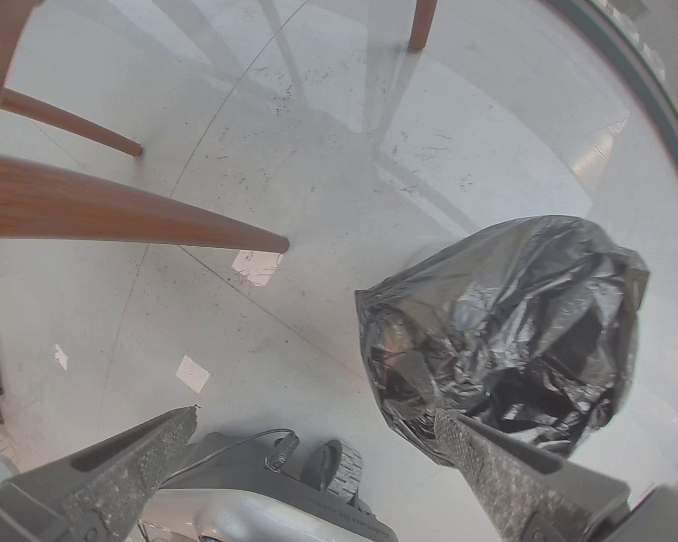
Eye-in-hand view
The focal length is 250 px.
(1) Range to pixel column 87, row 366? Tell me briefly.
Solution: Pixel column 87, row 366 has a depth from the camera of 48.2 cm.
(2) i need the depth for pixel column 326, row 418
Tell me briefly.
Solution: Pixel column 326, row 418 has a depth from the camera of 45.4 cm.
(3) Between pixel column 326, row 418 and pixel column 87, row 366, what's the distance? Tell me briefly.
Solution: Between pixel column 326, row 418 and pixel column 87, row 366, the distance is 70.5 cm.
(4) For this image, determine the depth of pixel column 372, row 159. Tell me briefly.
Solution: The distance from the camera to pixel column 372, row 159 is 38.7 cm.
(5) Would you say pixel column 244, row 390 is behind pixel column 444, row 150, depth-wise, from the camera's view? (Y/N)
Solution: Y
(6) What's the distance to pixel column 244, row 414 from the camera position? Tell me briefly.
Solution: From where the picture was taken, pixel column 244, row 414 is about 46.3 cm away.
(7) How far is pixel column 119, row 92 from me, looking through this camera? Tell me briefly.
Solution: Along the camera's viewing axis, pixel column 119, row 92 is 37.7 cm out.
